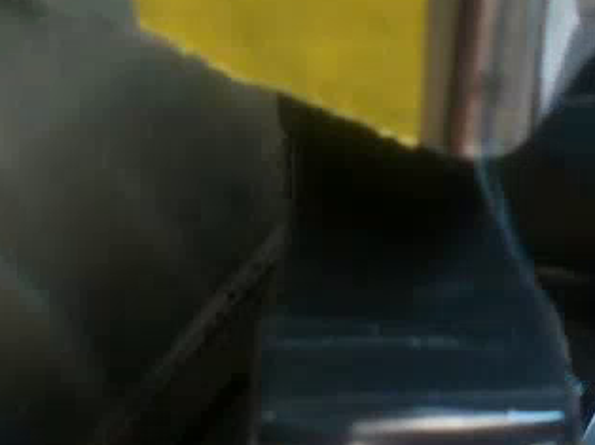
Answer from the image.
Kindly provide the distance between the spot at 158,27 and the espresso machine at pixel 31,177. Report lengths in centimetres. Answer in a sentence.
The distance separating the spot at 158,27 and the espresso machine at pixel 31,177 is roughly 14.3 centimetres.

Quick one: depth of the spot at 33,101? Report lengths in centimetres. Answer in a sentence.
The spot at 33,101 appears at a camera distance of 21.8 centimetres.

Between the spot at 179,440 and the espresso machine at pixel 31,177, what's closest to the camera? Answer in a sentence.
From the camera's viewpoint, the closer of the spot at 179,440 and the espresso machine at pixel 31,177 is the espresso machine at pixel 31,177.

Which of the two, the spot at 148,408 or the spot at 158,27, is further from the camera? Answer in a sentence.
From the camera's viewpoint, the farther of the spot at 148,408 and the spot at 158,27 is the spot at 148,408.

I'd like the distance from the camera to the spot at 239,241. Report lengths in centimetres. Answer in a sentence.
The camera sees the spot at 239,241 at a depth of 31.6 centimetres.

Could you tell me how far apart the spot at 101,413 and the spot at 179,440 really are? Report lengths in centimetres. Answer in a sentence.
The vector from the spot at 101,413 to the spot at 179,440 has a length of 2.0 centimetres.

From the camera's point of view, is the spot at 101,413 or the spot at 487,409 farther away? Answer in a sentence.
Ranking the spot at 487,409 and the spot at 101,413 by depth, the farther comes out as the spot at 101,413.

